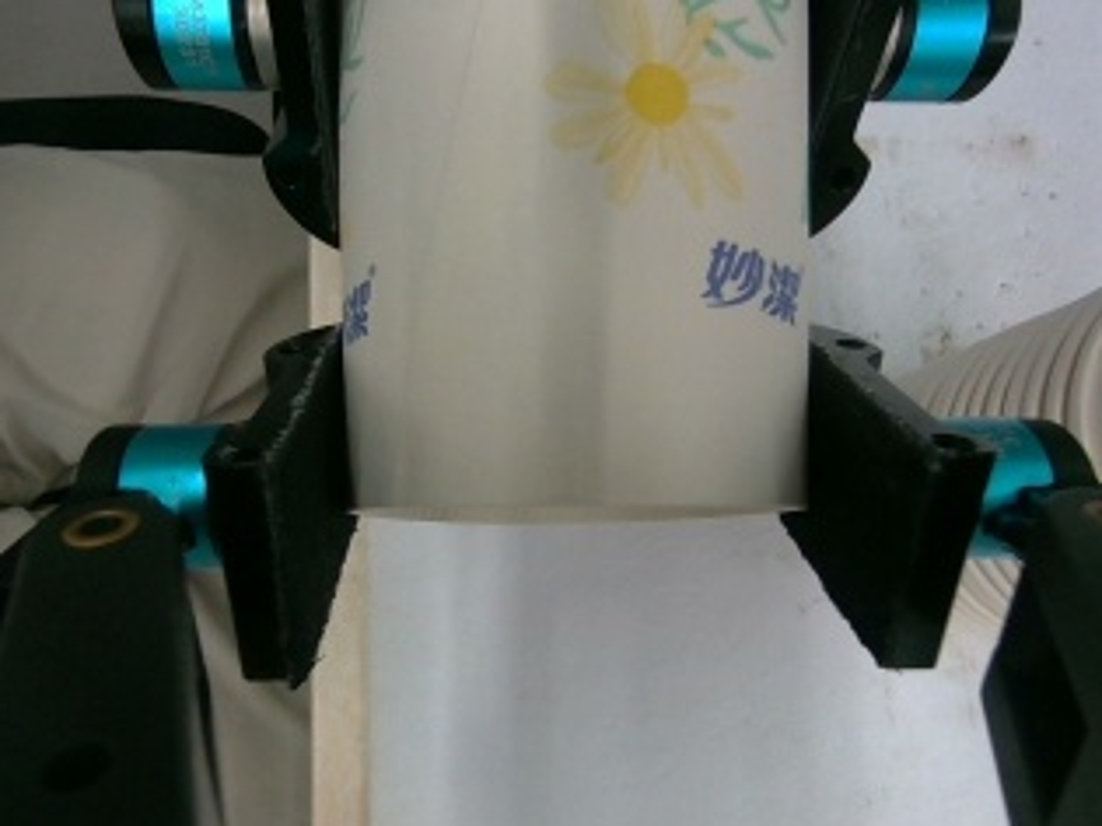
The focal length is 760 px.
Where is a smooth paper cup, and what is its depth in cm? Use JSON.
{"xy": [571, 232], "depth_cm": 6.8}
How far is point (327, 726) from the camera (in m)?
0.201
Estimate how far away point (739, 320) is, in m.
0.071
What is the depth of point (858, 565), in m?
0.079
